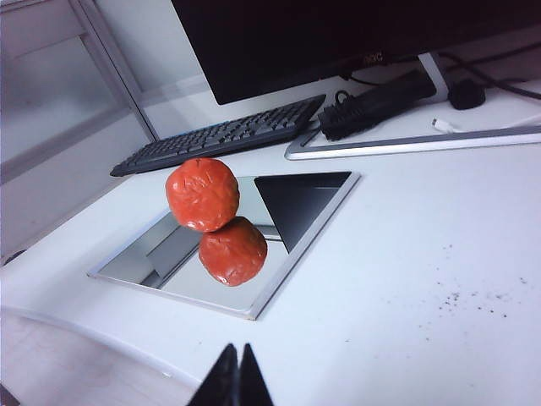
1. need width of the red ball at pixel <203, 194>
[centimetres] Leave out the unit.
7.0
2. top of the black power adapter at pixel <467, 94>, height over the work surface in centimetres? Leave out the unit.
2.1
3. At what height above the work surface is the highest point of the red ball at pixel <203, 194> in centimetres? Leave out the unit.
7.4
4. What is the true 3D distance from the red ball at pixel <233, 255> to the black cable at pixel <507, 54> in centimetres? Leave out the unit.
40.4
